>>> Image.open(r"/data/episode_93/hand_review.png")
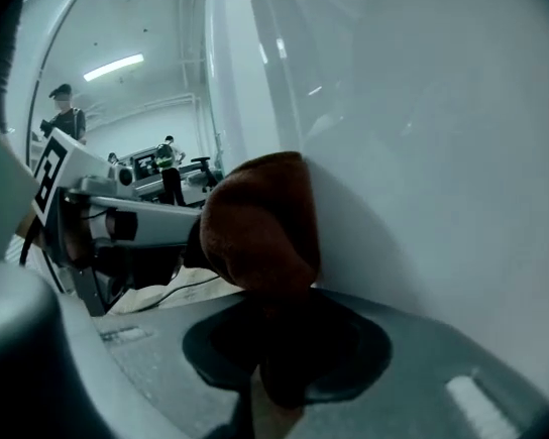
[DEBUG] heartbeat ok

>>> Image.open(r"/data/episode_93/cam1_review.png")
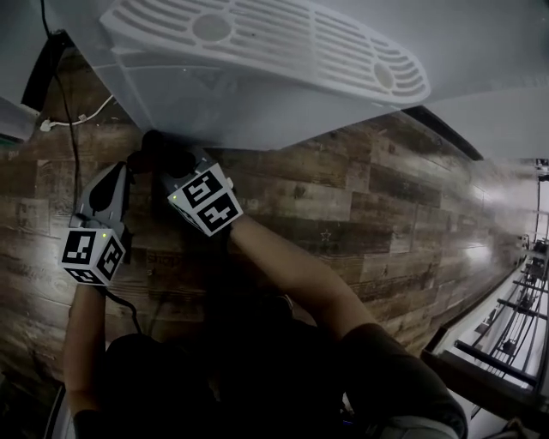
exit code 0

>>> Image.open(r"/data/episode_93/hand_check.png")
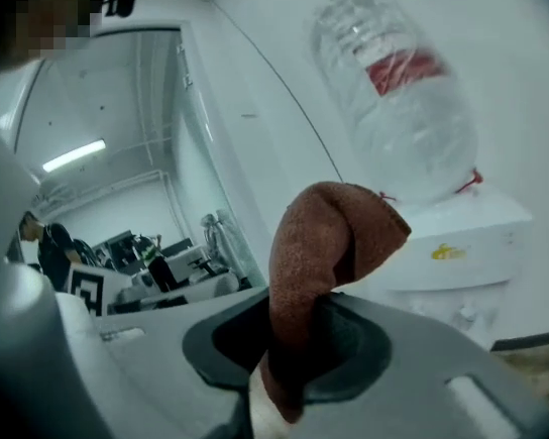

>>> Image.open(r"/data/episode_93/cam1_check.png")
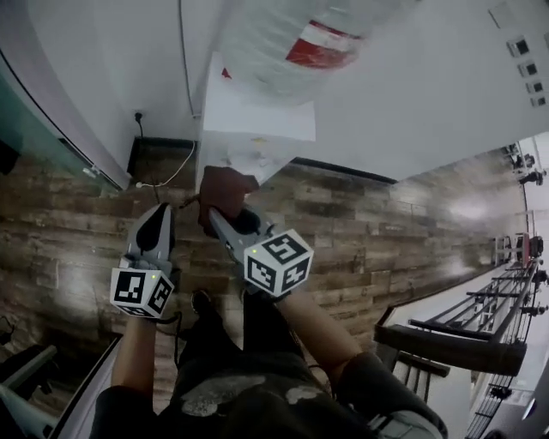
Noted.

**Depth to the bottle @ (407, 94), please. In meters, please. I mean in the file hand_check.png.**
0.13 m.

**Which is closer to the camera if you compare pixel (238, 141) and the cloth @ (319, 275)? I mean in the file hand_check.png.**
The cloth @ (319, 275).

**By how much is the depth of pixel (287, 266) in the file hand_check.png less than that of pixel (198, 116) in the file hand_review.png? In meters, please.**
3.42 m.

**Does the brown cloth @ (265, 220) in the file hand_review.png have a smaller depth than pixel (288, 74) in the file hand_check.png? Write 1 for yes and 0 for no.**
1

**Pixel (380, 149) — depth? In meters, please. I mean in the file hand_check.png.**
0.23 m.

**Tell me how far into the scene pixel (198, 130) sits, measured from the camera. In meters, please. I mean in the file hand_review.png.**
3.61 m.

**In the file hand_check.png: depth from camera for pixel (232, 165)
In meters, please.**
0.60 m.

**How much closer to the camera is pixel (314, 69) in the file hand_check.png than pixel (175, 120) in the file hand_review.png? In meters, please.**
2.88 m.

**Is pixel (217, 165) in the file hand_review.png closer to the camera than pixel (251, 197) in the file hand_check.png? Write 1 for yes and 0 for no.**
0

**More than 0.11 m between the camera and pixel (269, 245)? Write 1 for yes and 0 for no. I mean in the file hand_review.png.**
0

